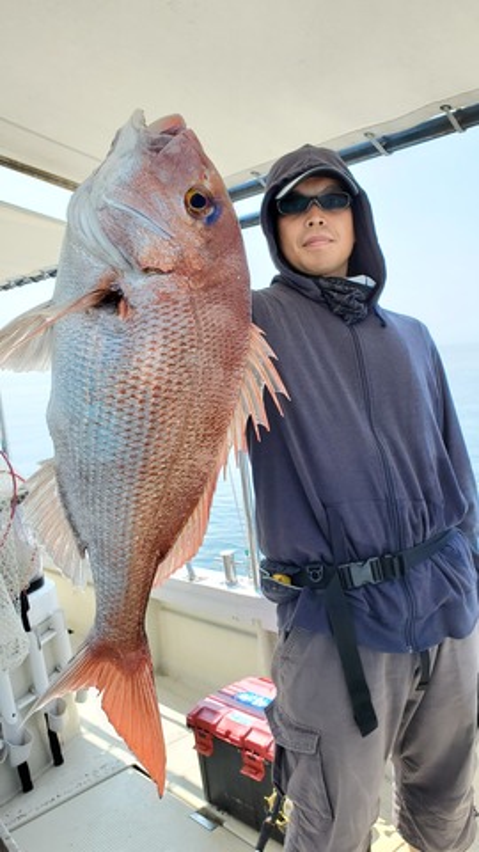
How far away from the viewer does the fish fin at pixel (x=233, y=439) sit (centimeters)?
About 96.8 cm.

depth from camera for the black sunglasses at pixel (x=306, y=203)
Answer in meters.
About 1.301 m.

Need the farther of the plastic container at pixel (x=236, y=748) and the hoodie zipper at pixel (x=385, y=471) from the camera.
The plastic container.

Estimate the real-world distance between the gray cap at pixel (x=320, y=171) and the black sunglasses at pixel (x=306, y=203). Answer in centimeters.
About 5.8 cm.

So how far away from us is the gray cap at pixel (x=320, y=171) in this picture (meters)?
About 1.283 m.

